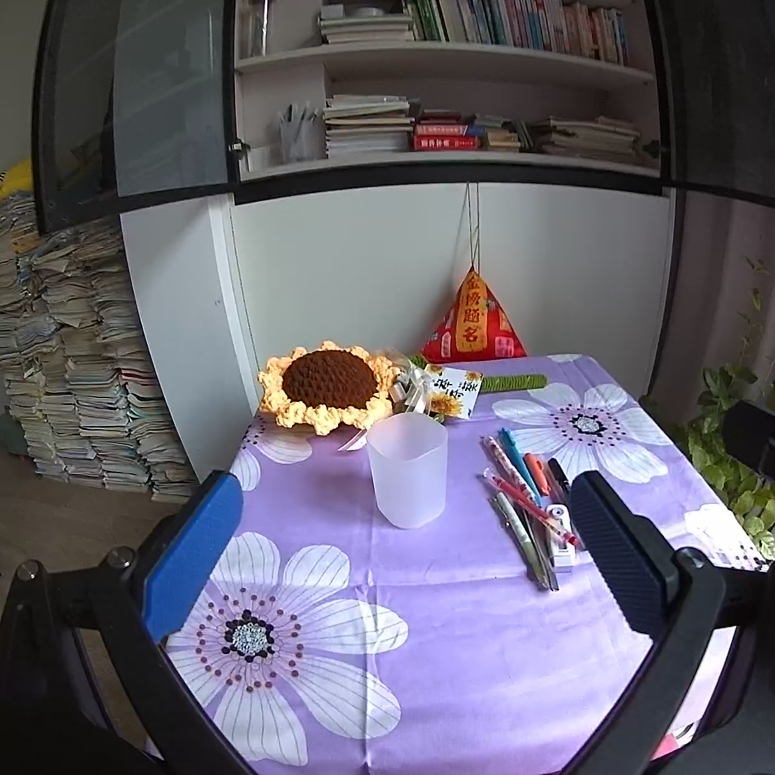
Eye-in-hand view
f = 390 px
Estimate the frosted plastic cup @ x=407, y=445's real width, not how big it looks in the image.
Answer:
about 7.1 cm
